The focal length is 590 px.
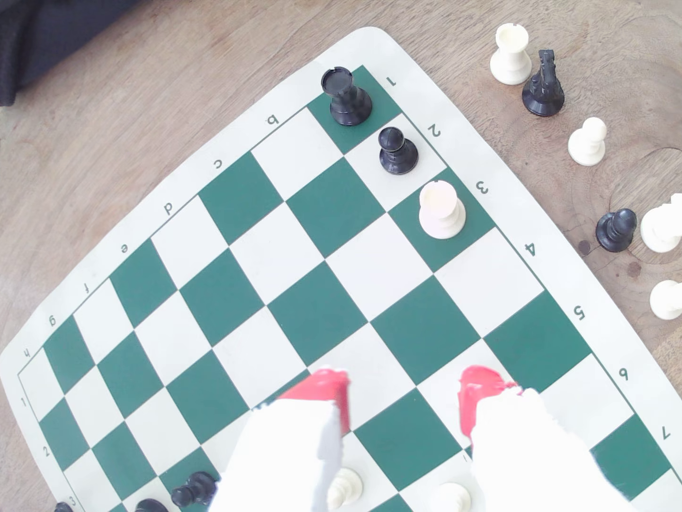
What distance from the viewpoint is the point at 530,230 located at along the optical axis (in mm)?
263

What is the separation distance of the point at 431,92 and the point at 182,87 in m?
0.150

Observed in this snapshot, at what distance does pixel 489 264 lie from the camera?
26.5cm

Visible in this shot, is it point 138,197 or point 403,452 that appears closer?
point 403,452

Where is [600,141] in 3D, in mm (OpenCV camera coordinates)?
(116, -53, 239)

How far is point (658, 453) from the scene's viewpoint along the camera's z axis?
228 mm

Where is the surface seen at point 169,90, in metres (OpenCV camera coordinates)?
(-0.108, -0.101, 0.331)

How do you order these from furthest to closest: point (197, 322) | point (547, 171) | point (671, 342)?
point (197, 322)
point (547, 171)
point (671, 342)

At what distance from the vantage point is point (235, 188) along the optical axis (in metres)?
0.304

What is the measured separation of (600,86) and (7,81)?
0.389 metres

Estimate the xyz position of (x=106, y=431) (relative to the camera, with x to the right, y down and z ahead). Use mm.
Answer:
(-141, 101, 301)

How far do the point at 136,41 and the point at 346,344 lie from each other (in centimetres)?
25.0

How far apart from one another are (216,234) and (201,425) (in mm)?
101

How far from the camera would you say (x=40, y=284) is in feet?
1.091

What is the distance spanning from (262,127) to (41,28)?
204mm

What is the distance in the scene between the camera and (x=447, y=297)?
267mm

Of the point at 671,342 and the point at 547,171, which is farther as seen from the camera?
the point at 547,171

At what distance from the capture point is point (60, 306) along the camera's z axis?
0.323 metres

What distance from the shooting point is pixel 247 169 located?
0.305 m

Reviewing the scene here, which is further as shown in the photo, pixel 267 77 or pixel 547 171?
pixel 267 77

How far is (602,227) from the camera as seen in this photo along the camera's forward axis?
25.0 cm

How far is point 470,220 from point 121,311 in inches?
7.78

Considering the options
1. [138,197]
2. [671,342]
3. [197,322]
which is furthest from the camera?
[138,197]
